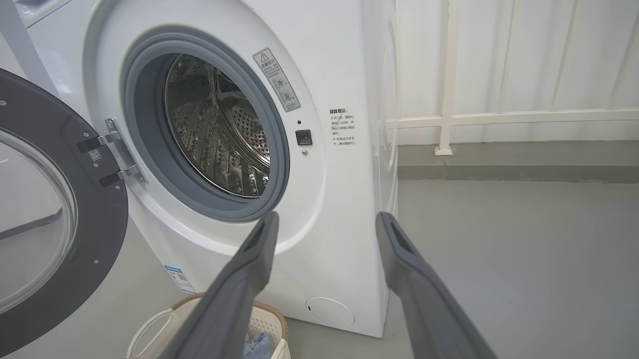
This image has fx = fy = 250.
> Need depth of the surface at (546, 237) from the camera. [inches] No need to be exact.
25
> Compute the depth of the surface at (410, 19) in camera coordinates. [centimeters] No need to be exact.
81
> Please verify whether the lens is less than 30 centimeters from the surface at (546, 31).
no
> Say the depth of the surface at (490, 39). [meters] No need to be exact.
0.76
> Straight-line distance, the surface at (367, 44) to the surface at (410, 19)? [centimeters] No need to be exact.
75
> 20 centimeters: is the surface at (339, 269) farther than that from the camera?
yes
